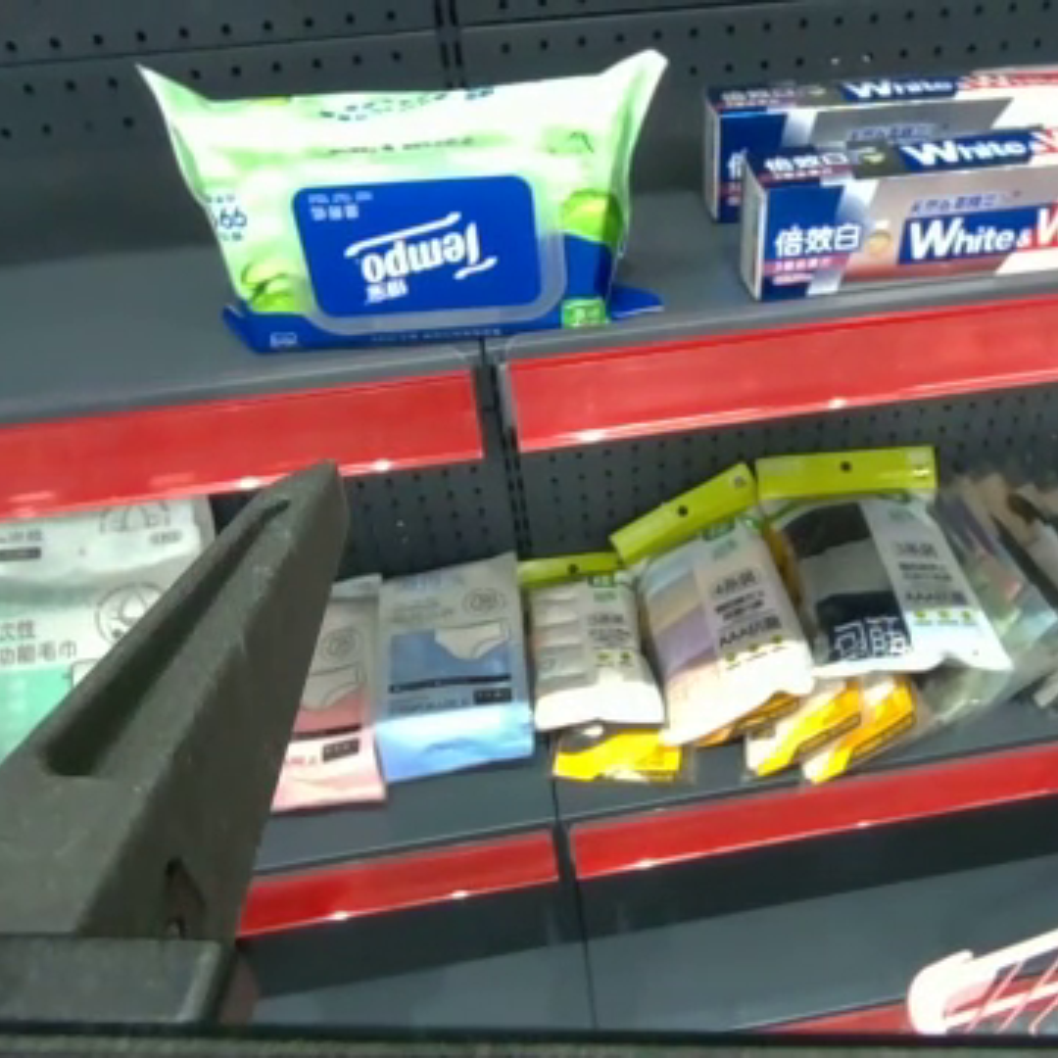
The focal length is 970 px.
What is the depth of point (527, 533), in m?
0.868
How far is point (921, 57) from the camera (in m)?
0.661
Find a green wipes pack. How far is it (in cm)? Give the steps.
Pixel: (415, 210)
Opposite edges: (207, 211), (626, 194)
Size in pixels = sqrt((626 - 207)**2 + (211 - 194)**2) = 419 px
Real size ~ 17.1 cm
Distance from the camera = focal length * real size / size in pixels = 970 * 17.1 / 419 = 39.6 cm
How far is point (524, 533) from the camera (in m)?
0.868
